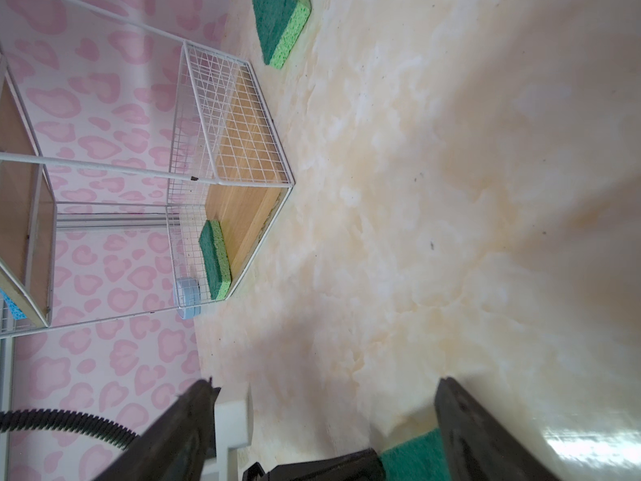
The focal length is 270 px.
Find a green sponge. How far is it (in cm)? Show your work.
Position in the image: (212, 241)
Edge pixels: (207, 221), (223, 298)
Size in the image = √((223 - 207)² + (298 - 221)²) = 79 px
Actual size ≈ 12.8 cm
Depth = focal length × actual size / size in the image = 270 × 12.8 / 79 = 43.7 cm
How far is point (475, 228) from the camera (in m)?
0.15
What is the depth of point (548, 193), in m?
0.12
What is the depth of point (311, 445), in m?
0.30
